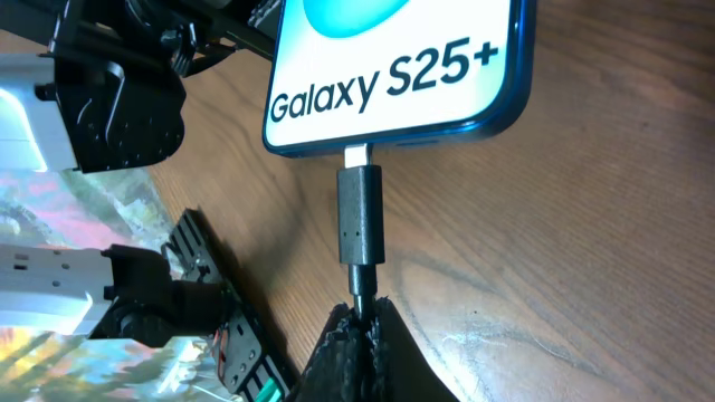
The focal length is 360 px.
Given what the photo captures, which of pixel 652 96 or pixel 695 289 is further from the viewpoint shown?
pixel 652 96

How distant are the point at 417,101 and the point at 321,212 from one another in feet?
1.174

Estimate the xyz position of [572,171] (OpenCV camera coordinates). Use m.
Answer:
(0.171, -0.022, 0.282)

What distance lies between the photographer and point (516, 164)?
0.310m

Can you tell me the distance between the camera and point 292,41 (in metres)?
0.105

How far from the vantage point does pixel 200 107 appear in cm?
69.9

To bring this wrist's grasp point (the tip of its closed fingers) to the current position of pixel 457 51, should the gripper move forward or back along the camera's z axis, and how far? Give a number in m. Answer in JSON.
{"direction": "back", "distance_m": 0.019}

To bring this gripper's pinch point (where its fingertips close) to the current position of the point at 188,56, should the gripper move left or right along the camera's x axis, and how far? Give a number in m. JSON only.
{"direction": "left", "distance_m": 0.084}

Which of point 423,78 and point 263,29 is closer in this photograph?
point 423,78

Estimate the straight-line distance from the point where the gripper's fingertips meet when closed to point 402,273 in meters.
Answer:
0.257

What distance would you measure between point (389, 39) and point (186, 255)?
1.777ft

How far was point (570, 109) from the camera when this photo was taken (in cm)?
29.7

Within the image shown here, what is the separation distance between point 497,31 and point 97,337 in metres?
0.401

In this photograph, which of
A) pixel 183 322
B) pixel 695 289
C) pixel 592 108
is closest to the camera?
pixel 695 289

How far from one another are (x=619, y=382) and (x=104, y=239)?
104.1cm

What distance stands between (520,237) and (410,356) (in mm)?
255

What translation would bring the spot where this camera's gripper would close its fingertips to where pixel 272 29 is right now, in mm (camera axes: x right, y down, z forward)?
(-34, -105, 55)

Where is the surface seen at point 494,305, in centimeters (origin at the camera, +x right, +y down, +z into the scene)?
(11.2, 8.5, 28.9)

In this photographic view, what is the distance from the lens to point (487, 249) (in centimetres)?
30.4

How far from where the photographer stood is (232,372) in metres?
0.399

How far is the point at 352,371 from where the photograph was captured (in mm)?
64

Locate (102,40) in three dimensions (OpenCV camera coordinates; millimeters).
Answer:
(-141, -89, 201)

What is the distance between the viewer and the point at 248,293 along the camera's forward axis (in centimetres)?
46.8

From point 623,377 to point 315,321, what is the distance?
269 millimetres

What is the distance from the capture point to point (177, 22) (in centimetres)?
17.2

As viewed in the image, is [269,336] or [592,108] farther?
[269,336]

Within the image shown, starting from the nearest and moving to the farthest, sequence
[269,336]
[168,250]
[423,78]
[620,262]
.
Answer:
1. [423,78]
2. [620,262]
3. [269,336]
4. [168,250]
